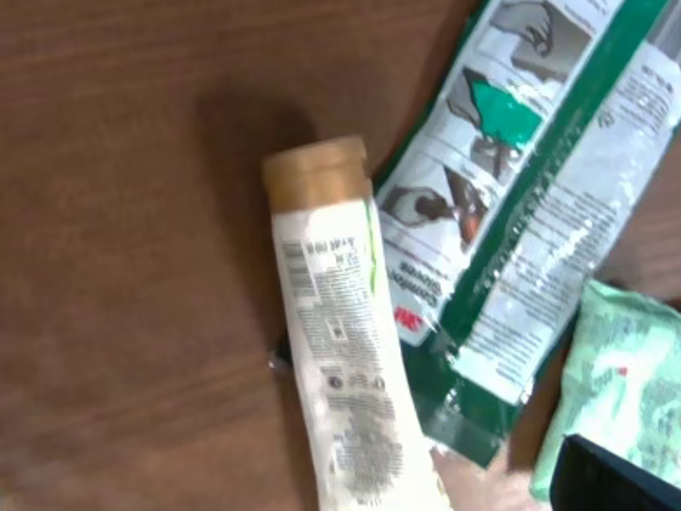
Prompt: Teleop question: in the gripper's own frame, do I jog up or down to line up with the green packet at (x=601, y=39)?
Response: up

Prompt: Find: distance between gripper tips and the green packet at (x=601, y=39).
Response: 29.7 cm

